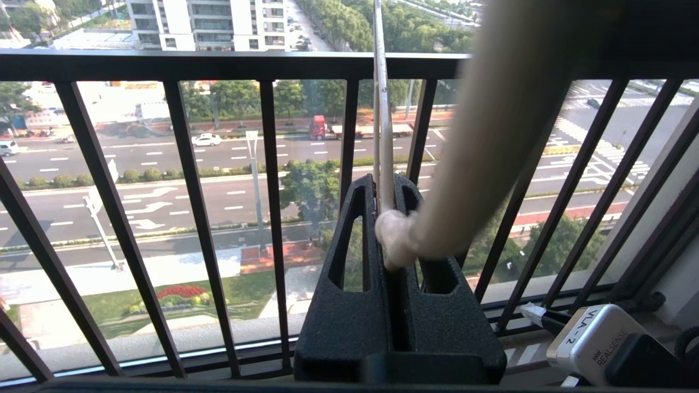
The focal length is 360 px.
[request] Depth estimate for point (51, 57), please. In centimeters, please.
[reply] 36.5 centimeters
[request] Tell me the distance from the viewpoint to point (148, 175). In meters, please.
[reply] 0.505 meters
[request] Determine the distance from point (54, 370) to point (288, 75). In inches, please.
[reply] 29.4 inches
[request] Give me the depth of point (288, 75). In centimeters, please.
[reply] 44.6 centimeters
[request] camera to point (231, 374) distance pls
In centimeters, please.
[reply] 76.8 centimeters
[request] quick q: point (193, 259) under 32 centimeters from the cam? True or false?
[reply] false
